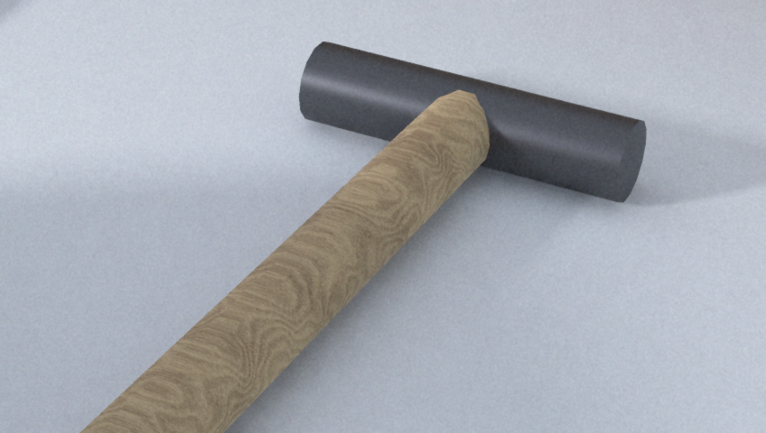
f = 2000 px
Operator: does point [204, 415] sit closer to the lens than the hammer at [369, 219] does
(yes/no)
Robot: Yes.
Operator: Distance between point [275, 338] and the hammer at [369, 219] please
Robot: 6.2 cm.
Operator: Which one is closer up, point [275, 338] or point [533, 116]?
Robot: Point [275, 338].
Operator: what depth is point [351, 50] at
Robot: 65.3 cm.
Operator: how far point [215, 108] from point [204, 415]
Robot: 20.3 cm.
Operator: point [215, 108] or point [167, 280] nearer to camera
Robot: Point [167, 280].
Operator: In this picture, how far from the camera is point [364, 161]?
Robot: 64.3 cm.
